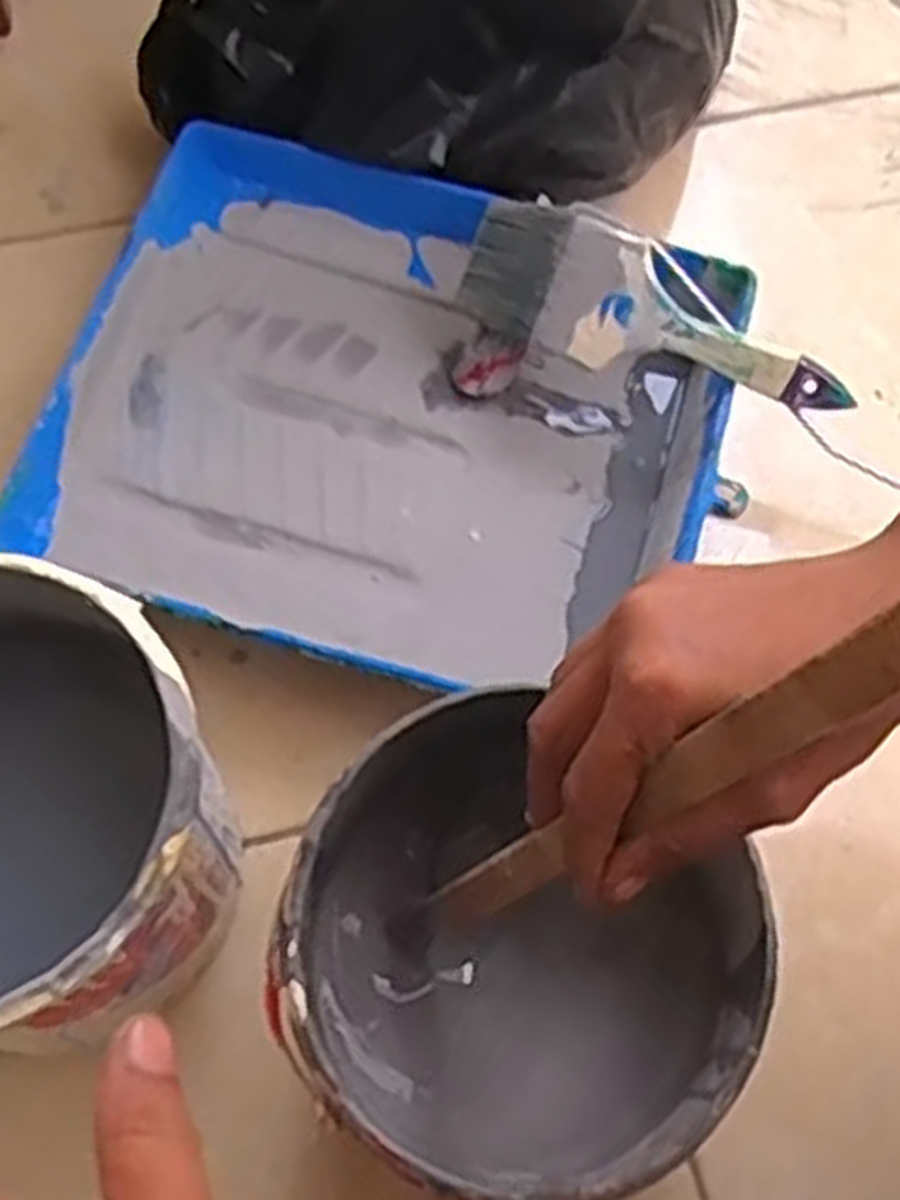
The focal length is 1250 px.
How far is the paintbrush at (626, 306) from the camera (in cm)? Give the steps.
Edge pixels: (457, 304), (838, 379)
Physical size across the line of sight ≈ 20.4 cm
Apparent size = sqrt((838 - 457)^2 + (379 - 304)^2) = 388 px
Depth = focal length * physical size / apparent size = 1250 * 20.4 / 388 = 65.7 cm
